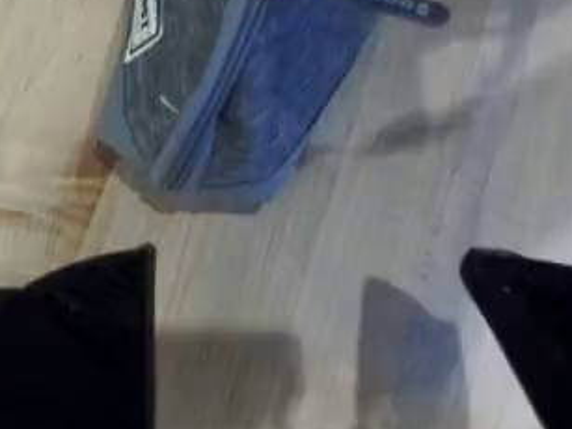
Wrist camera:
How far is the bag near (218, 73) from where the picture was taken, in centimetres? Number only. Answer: 20.4
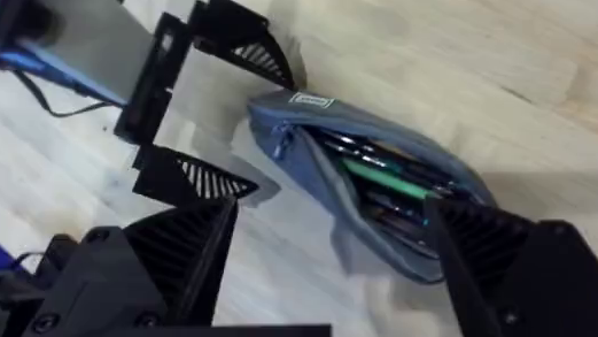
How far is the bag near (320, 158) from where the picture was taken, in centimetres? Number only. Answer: 34.2
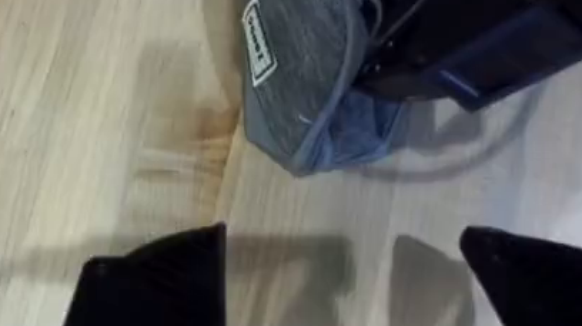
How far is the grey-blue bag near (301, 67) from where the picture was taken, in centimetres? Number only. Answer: 23.2
